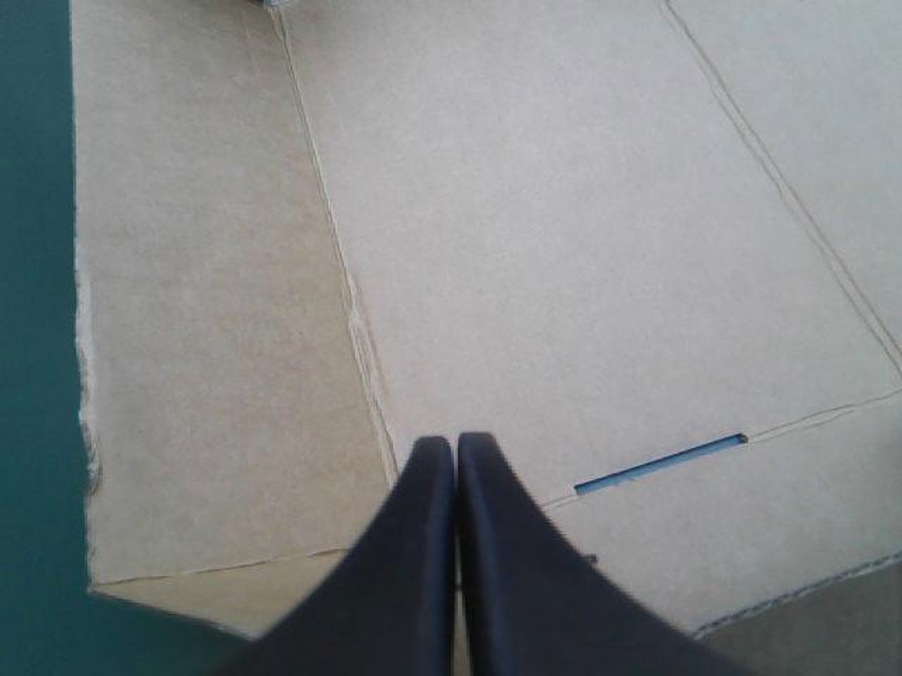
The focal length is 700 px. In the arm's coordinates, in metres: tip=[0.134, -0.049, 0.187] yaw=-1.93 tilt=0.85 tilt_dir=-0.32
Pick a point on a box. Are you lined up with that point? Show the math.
Box: pixel (564, 211)
Spot straight below the gripper: (473, 576)
Gap right in the image ≈ 0.045 m
Gap up in the image ≈ 0.140 m
Image right, in the arm's axes = (cos(yaw), sin(yaw)) = (cos(-1.93), sin(-1.93)) = (-0.352, -0.936)
Image up, in the arm's axes = (-sin(yaw), cos(yaw)) = (0.936, -0.352)
Move = gap right × image right + gap up × image up = 0.045 × (-0.352, -0.936) + 0.140 × (0.936, -0.352) = (0.115, -0.091) m
Goal = tip + move = (0.134, -0.049) + (0.115, -0.091) = (0.249, -0.140) m
Distance to move = √(0.115² + (-0.091)²) = 0.147 m
Lined up (within 0.02 m)? 0.147 ≥ 0.02, so no
